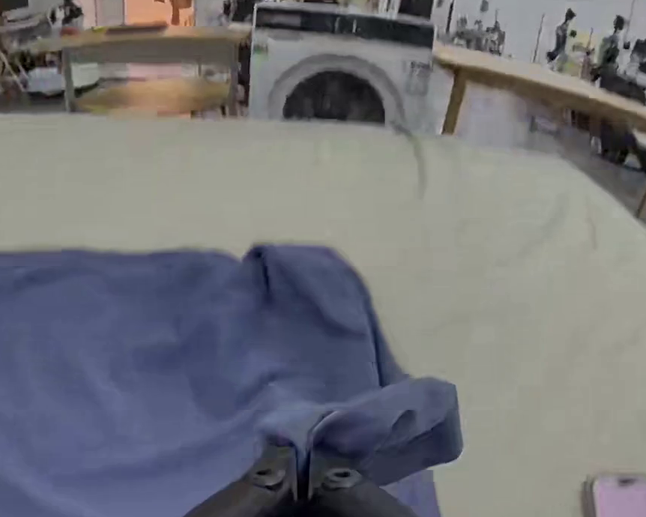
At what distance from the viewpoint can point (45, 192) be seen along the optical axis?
22.13 inches

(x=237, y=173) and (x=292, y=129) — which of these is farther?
(x=292, y=129)

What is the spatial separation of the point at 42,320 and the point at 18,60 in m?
4.690

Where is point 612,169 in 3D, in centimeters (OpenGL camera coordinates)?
(263.5, 80.9, -326.2)

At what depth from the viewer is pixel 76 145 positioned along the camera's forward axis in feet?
2.431

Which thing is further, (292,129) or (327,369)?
(292,129)

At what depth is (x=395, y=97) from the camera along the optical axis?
1.342 meters

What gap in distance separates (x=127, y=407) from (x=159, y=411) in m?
0.025

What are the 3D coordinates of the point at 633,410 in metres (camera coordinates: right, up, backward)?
(0.313, -0.150, -0.337)

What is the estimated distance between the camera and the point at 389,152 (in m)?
0.834

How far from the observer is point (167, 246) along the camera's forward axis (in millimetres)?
476

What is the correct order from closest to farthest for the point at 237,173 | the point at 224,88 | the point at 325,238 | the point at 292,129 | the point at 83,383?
the point at 83,383, the point at 325,238, the point at 237,173, the point at 292,129, the point at 224,88

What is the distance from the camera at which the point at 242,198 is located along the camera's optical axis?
1.952 feet

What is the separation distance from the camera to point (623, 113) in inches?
49.70

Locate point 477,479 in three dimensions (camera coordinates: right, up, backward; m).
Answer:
(0.116, -0.163, -0.275)

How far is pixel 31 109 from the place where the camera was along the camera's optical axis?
9.704 feet

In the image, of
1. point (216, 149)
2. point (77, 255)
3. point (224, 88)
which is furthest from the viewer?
point (224, 88)

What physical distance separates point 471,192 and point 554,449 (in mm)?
499

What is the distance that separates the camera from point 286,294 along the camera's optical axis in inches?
14.87

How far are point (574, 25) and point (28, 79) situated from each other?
22.875ft

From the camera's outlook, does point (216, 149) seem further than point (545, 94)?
No

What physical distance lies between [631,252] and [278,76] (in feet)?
3.701

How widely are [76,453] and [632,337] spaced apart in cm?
58.6
